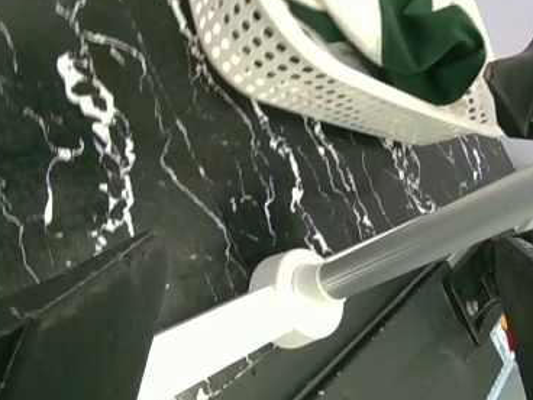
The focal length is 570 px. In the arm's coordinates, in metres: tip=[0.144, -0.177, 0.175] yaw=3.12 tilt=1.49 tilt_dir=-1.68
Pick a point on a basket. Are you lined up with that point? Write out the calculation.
Basket: at (254, 41)
Going straight down, the gripper lands at: (50, 360)
Offset right in the picture ~ 0.047 m
Offset up in the picture ~ 0.197 m
Picture right, in the arm's axes = (cos(yaw), sin(yaw)) = (cos(3.12), sin(3.12)) = (-1.000, 0.022)
Picture up, in the arm's axes = (-sin(yaw), cos(yaw)) = (-0.022, -1.000)
Move = offset right * picture right + offset up * picture up = 0.047 * (-1.000, 0.022) + 0.197 * (-0.022, -1.000) = (-0.051, -0.196) m
New position = tip + move = (0.144, -0.177) + (-0.051, -0.196) = (0.093, -0.373) m
Length of the move = sqrt((-0.051)**2 + (-0.196)**2) = 0.203 m
Lined up (within 0.02 m)? 0.203 >= 0.02, so no
